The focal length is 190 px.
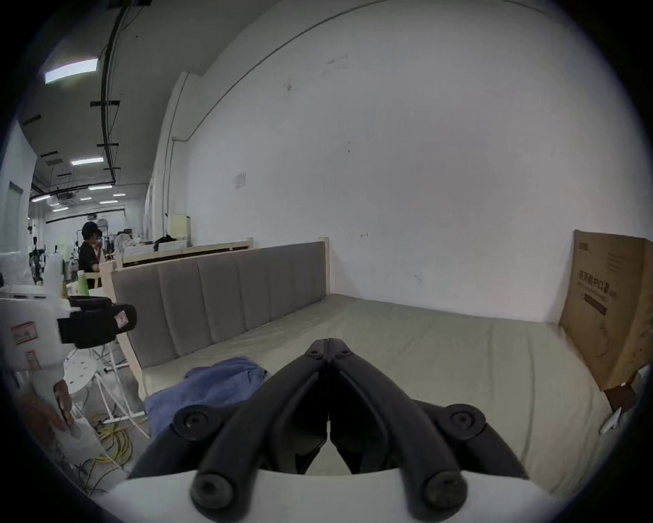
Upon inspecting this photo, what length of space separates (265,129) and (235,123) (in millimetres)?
831

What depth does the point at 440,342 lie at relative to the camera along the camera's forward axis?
63.6 cm

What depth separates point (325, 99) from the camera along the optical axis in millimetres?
1133

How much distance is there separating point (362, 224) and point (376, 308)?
50.3 cm

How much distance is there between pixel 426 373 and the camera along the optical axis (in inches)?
19.14

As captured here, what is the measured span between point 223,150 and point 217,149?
25.9 cm

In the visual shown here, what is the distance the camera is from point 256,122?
5.353 ft

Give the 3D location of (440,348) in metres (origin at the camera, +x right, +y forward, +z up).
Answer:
(0.428, 0.595, -0.326)

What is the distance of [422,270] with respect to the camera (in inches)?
38.32

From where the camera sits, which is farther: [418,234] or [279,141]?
[279,141]

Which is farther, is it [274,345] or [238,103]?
[238,103]

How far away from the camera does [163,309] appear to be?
50.9 centimetres

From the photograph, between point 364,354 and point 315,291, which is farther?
point 315,291

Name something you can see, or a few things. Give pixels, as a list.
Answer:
- cardboard box (614, 304)

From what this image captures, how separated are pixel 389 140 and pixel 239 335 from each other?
1291mm

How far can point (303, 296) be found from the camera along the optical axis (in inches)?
43.53

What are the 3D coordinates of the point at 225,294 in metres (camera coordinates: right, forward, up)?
(-0.414, 0.723, -0.136)

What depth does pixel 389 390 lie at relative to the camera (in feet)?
0.200
